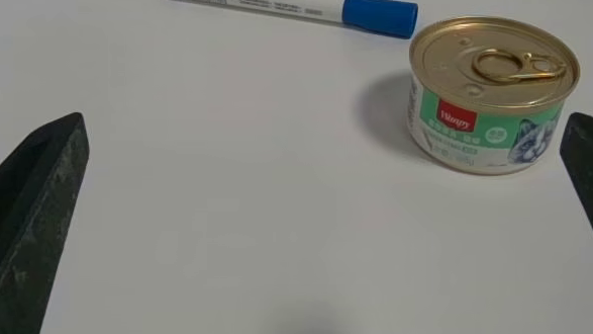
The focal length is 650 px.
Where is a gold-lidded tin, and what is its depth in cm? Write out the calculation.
Pixel: (494, 69)
Edges: (410, 93), (564, 98)
Size in the image = √((564 − 410)² + (98 − 93)²) = 154 px
Actual size ≈ 5.7 cm
Depth = focal length × actual size / size in the image = 650 × 5.7 / 154 = 24.1 cm
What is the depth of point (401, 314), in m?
0.21
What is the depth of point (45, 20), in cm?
37.0
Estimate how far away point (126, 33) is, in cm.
35.4
